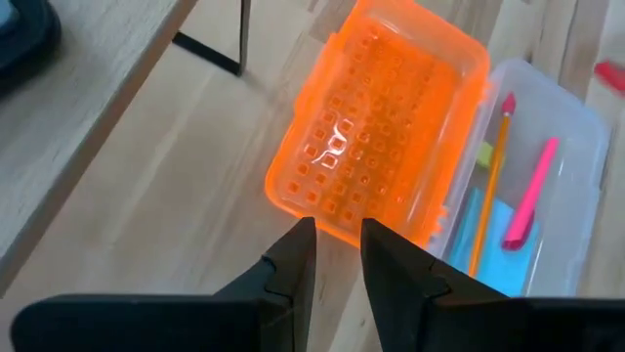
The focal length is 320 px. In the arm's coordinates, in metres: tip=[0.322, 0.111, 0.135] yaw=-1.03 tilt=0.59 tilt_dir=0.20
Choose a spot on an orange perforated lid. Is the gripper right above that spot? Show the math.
Orange perforated lid: pixel (376, 127)
Going straight down, the gripper lands at: (288, 240)
Error right in the picture ≈ 0.077 m
Error up in the picture ≈ 0.099 m
Picture right, in the arm's axes = (cos(yaw), sin(yaw)) = (cos(-1.03), sin(-1.03)) = (0.515, -0.857)
Picture up, in the arm's axes = (-sin(yaw), cos(yaw)) = (0.857, 0.515)
Move = error right * picture right + error up * picture up = 0.077 * (0.515, -0.857) + 0.099 * (0.857, 0.515) = (0.124, -0.015) m
Target = tip + move = (0.322, 0.111) + (0.124, -0.015) = (0.446, 0.096) m
Length of the move = sqrt(0.124^2 + (-0.015)^2) = 0.125 m
Lined up (within 0.02 m)? 0.125 >= 0.02, so no
